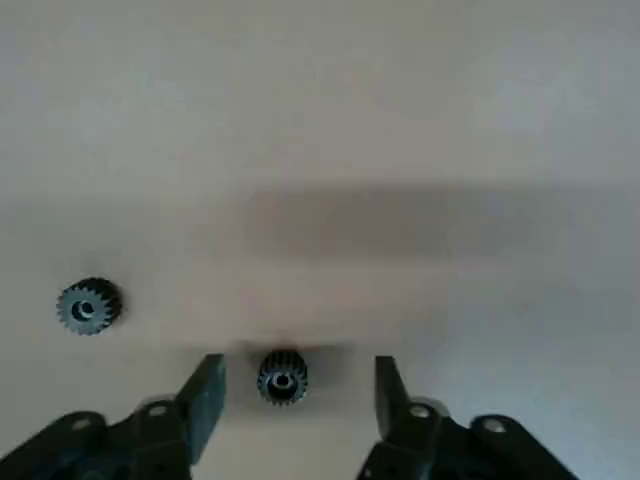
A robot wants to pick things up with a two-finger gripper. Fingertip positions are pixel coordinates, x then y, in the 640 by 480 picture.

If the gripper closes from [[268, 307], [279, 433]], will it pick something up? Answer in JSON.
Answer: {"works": true}

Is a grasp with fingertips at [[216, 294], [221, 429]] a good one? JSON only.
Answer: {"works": false, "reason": "misses"}

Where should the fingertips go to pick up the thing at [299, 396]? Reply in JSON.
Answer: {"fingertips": [[235, 368], [331, 376]]}

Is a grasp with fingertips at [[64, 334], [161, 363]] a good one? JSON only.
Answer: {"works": false, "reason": "slips"}

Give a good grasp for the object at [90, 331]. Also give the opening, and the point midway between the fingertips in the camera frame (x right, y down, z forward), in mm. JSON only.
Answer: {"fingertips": [[60, 259], [127, 343]], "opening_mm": 43, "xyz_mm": [-94, 24, 160]}

